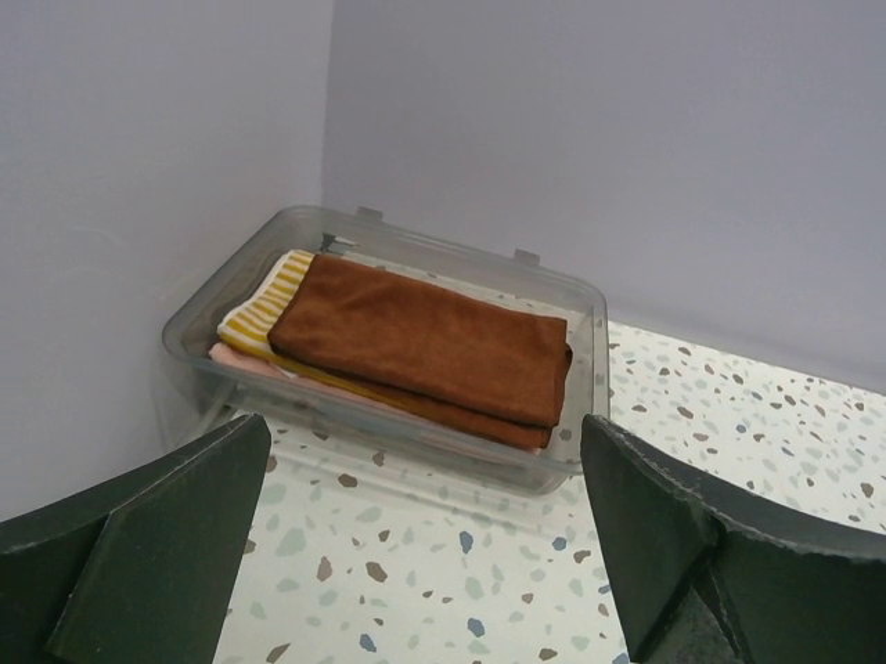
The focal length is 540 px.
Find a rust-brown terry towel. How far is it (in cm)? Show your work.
Location: (357, 321)
Endpoints: (283, 312), (564, 389)
Size in the image = sqrt((564 - 283)^2 + (389 - 312)^2) = 291 px
Real size: about 30.1 cm
Distance = focal length * real size / size in the image = 540 * 30.1 / 291 = 55.9 cm
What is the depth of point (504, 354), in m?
0.574
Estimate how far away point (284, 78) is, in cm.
58.7
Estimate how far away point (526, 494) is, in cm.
53.4
